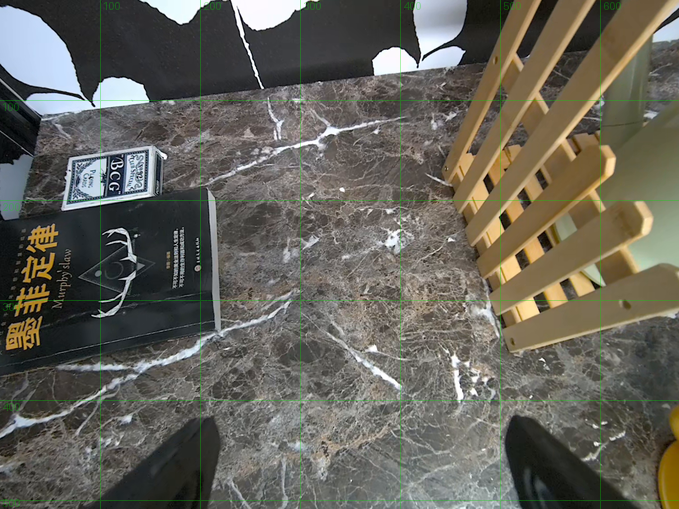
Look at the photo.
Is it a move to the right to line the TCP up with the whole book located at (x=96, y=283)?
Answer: no
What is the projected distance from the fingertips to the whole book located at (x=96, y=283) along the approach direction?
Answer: Something like 7.2 inches.
